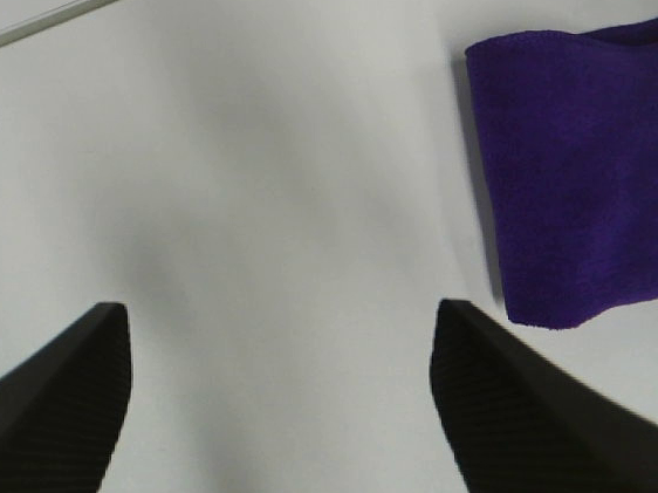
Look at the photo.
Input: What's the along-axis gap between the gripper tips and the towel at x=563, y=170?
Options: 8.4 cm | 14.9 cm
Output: 14.9 cm
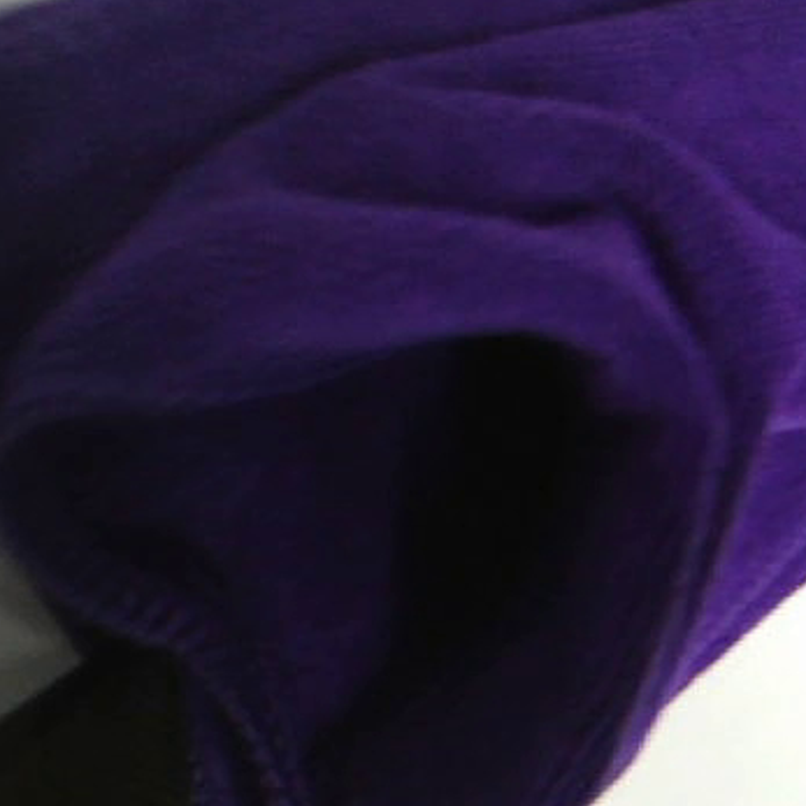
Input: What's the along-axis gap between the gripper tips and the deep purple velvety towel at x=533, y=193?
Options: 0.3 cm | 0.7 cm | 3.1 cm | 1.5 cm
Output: 3.1 cm
